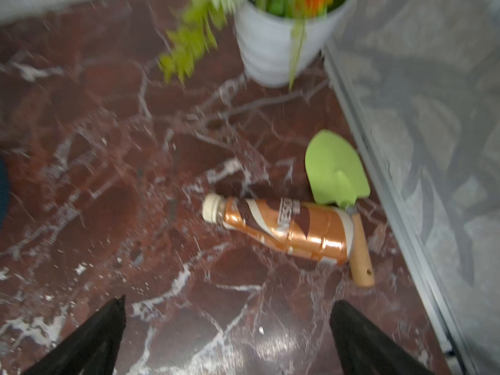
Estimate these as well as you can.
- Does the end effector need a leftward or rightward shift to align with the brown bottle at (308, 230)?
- right
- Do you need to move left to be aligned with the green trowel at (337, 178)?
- no
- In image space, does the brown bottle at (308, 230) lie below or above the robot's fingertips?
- above
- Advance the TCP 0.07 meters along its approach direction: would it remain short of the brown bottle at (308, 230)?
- yes
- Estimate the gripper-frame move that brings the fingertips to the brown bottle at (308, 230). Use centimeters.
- right by 8.5 centimeters, then down by 4.7 centimeters, then forward by 11.6 centimeters
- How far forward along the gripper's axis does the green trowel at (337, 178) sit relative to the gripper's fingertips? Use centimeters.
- ~18.8 centimeters
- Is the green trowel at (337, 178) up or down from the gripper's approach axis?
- down
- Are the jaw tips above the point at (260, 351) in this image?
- yes
